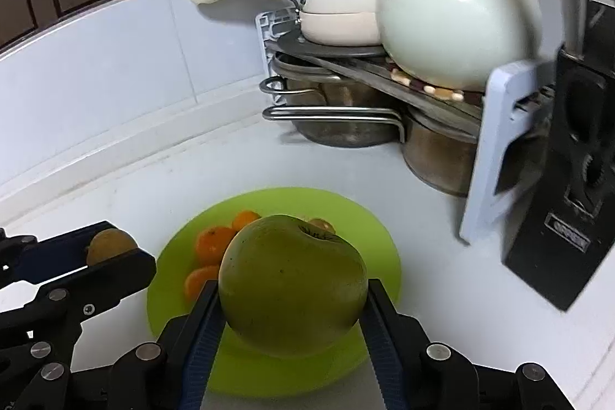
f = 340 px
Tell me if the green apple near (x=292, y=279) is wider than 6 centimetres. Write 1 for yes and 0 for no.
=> 0
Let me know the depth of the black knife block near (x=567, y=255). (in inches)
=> About 7.8 inches
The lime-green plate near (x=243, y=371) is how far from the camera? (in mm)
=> About 219 millimetres
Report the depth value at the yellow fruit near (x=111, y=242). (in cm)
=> About 13.4 centimetres
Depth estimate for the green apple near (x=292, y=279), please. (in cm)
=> About 9.5 centimetres
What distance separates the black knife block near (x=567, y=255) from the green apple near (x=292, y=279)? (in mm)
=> About 241 millimetres
